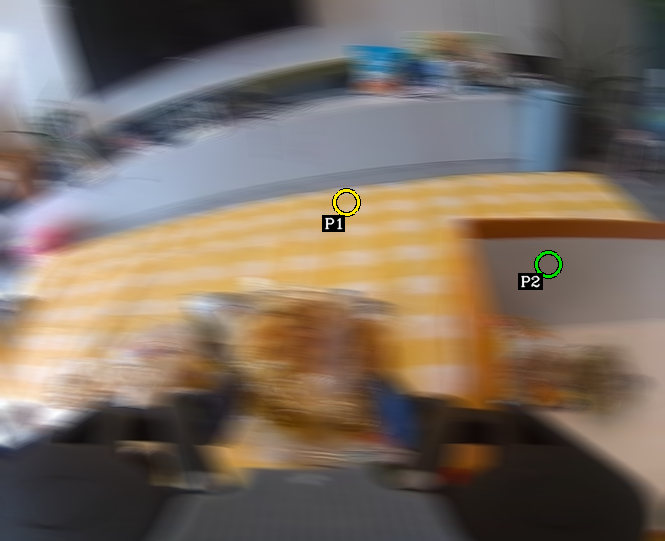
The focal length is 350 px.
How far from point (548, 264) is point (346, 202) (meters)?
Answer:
0.330
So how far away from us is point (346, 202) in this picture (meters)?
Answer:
0.523
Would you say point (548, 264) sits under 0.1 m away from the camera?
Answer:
No
